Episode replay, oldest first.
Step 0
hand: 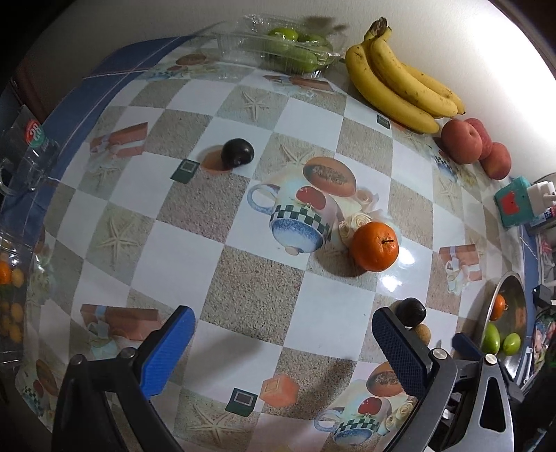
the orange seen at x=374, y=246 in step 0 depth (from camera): 146 millimetres.
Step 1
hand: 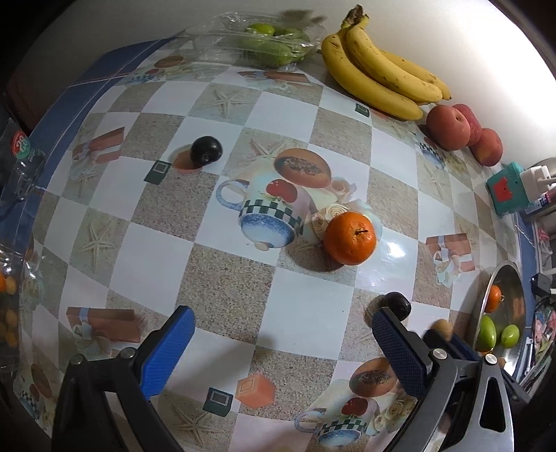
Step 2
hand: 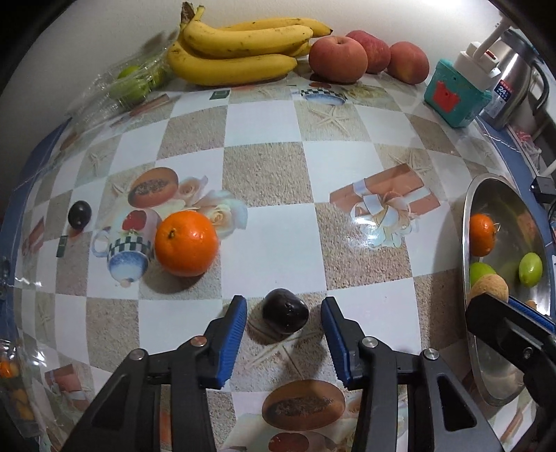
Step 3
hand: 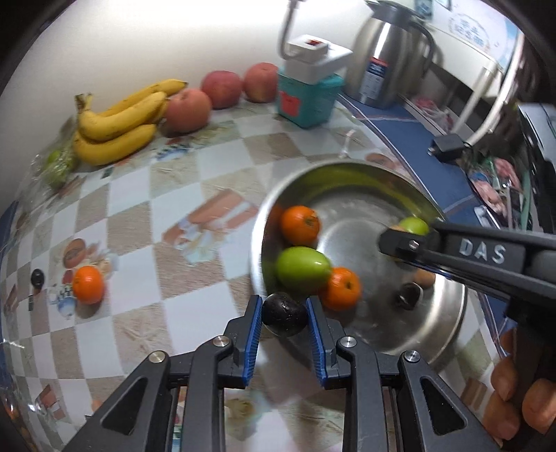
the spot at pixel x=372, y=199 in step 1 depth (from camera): 188 millimetres.
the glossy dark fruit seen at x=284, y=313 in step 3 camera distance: 107 millimetres.
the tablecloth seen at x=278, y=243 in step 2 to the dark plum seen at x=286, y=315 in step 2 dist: 50 millimetres.
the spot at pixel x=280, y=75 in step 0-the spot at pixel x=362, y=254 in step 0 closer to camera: The spot at pixel x=362, y=254 in step 0.
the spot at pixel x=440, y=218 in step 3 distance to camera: 204 millimetres.
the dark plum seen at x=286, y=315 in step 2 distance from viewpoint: 106 millimetres.
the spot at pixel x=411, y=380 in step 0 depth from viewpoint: 62 millimetres.
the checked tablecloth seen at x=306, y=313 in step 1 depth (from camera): 156 millimetres.
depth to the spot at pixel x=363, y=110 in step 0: 222 millimetres.
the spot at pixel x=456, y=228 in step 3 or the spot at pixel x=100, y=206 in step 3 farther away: The spot at pixel x=100, y=206 in step 3.
